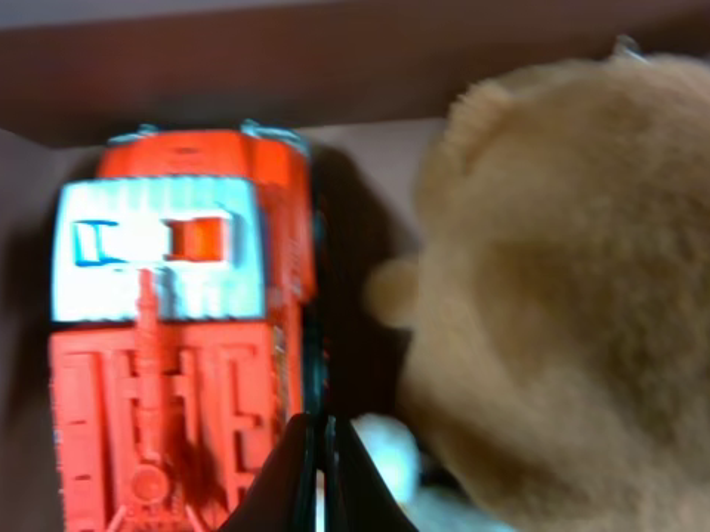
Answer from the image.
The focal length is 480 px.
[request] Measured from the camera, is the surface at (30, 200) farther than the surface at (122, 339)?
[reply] yes
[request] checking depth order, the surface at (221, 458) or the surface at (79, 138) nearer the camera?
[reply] the surface at (221, 458)
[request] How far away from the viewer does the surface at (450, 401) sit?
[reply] 4.4 inches
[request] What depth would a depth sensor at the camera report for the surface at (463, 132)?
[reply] 4.2 inches
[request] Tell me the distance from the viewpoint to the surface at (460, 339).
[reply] 4.2 inches
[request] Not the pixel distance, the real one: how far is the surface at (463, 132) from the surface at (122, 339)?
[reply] 3.3 inches
